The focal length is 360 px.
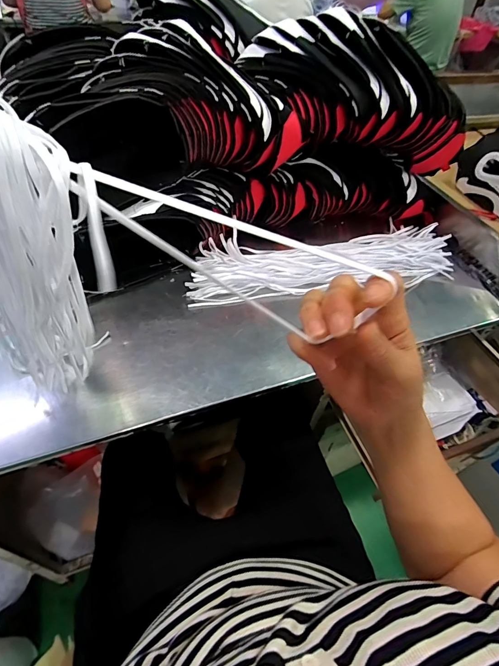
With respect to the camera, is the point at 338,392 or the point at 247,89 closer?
the point at 338,392

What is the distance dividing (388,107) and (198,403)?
0.597 meters

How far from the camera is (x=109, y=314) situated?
602 millimetres

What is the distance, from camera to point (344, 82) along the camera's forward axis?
0.583m

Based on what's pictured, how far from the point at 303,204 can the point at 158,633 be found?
0.701m

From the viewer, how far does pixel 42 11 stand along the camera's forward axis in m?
1.652

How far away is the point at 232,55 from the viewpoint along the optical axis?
0.654 meters

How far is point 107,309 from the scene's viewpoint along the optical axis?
61.0 cm

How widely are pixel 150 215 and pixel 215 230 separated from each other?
0.439 ft

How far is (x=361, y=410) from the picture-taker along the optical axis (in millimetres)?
285

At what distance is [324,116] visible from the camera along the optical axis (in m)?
0.626

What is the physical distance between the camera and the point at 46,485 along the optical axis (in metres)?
0.849

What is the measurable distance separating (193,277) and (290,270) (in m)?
0.182

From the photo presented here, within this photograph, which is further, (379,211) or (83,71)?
(379,211)

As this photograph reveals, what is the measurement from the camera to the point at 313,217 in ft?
2.562

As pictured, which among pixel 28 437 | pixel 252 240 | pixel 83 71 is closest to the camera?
pixel 28 437

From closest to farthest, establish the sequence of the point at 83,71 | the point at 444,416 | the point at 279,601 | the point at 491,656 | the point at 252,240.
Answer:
the point at 491,656 → the point at 279,601 → the point at 83,71 → the point at 444,416 → the point at 252,240

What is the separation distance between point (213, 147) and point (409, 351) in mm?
468

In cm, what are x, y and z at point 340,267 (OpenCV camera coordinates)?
(17.1, -12.6, 68.0)

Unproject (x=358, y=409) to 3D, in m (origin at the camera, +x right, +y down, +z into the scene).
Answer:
(0.084, 0.057, 0.286)

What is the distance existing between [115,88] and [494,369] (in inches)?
31.99

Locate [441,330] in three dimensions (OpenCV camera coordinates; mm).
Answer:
(338, -7, 648)

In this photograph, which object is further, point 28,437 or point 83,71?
point 83,71
